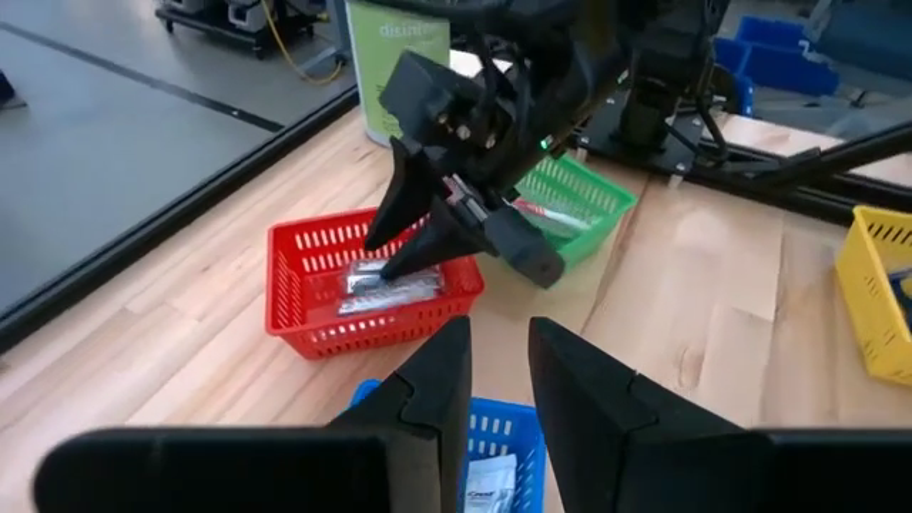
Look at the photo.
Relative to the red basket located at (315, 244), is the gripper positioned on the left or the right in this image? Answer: Right
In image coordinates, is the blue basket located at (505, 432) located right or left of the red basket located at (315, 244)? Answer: Right
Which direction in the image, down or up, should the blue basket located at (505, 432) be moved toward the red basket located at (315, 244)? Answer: Up
